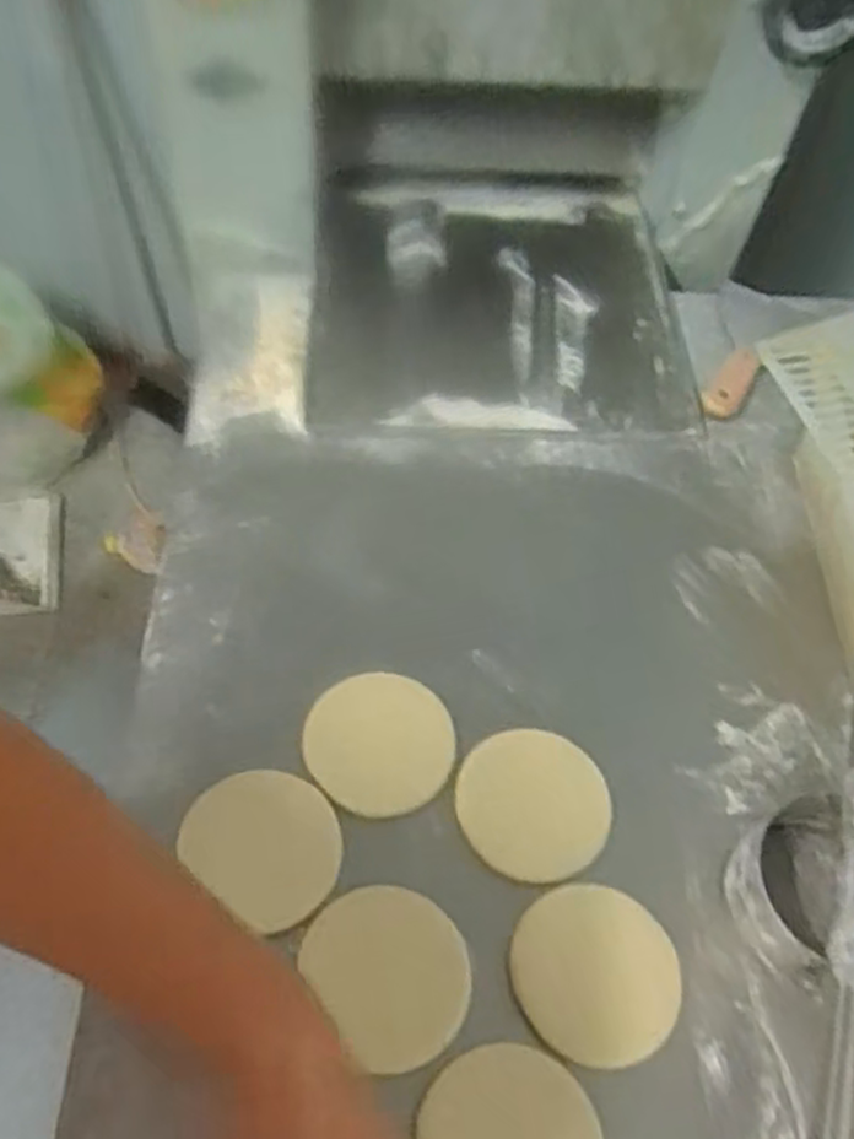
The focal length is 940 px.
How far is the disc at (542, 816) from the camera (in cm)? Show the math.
Edge pixels: (454, 806), (612, 806)
Actual size ~ 10.5 cm
Size in pixels = 612 - 454 = 158 px
Depth = focal length * actual size / size in pixels = 940 * 10.5 / 158 = 62.5 cm
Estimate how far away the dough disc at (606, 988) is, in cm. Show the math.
Edge pixels: (598, 884), (598, 1070)
Actual size ~ 11.3 cm
Size in pixels = 1070 - 884 = 186 px
Depth = focal length * actual size / size in pixels = 940 * 11.3 / 186 = 57.1 cm
